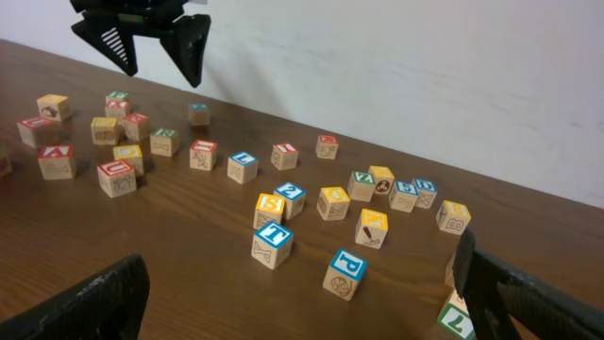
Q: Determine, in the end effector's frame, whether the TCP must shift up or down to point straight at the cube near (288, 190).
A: Down
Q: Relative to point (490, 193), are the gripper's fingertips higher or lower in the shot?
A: Lower
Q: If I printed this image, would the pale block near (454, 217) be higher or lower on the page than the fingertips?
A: Higher
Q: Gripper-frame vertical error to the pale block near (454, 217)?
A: Down 15.5 cm
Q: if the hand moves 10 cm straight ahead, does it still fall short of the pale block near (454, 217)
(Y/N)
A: Y
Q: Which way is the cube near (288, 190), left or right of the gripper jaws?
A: Left
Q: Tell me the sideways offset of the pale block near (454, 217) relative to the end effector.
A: Right 20.3 cm
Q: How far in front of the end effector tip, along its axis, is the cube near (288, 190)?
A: 25.7 cm
